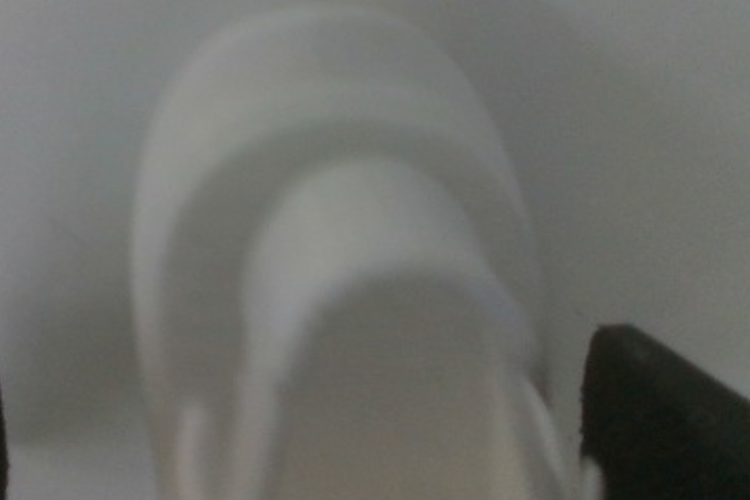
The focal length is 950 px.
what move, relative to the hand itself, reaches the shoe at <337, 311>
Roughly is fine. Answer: Right by 0 centimetres, up by 1 centimetre and forward by 0 centimetres
